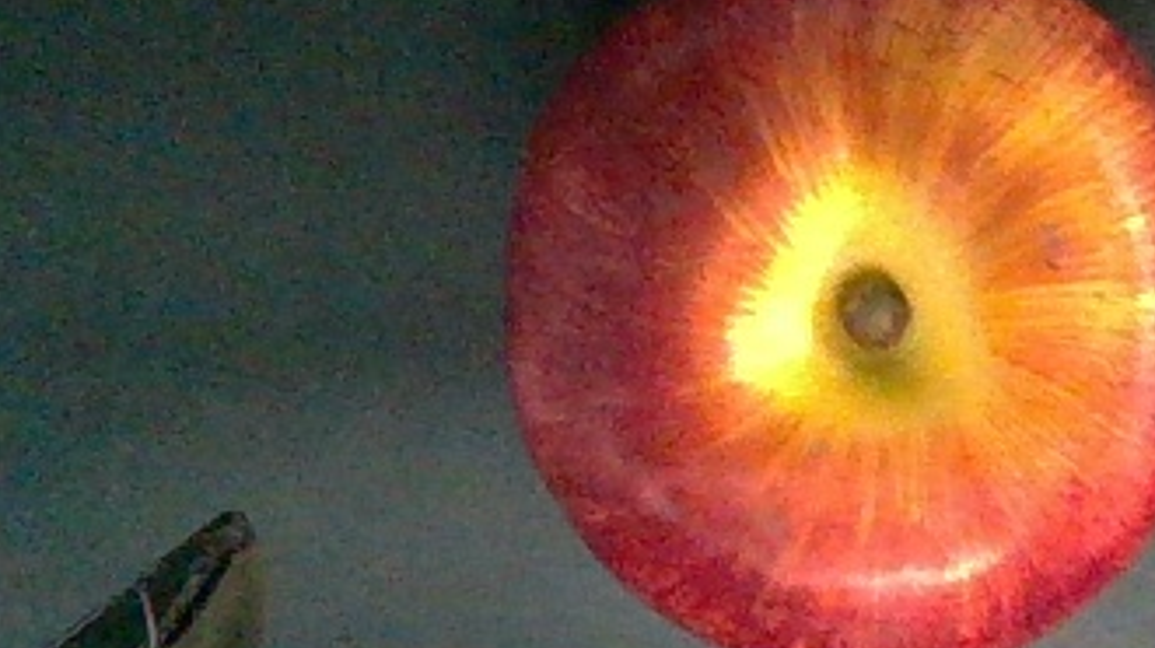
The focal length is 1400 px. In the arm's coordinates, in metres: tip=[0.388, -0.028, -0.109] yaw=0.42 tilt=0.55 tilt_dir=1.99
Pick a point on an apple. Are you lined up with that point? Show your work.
Apple: pixel (866, 313)
Spot straight below the gripper: (804, 511)
Offset right in the picture ≈ 0.006 m
Offset up in the picture ≈ 0.019 m
Picture right, in the arm's axes = (cos(yaw), sin(yaw)) = (cos(0.42), sin(0.42)) = (0.913, 0.408)
Picture up, in the arm's axes = (-sin(yaw), cos(yaw)) = (-0.408, 0.913)
Move = offset right × picture right + offset up × picture up = 0.006 × (0.913, 0.408) + 0.019 × (-0.408, 0.913) = (-0.002, 0.020) m
New position = tip + move = (0.388, -0.028) + (-0.002, 0.020) = (0.386, -0.008) m
Length of the move = √((-0.002)² + 0.020²) = 0.02010 m
Lined up (within 0.02 m)? 0.02010 ≥ 0.02, so no
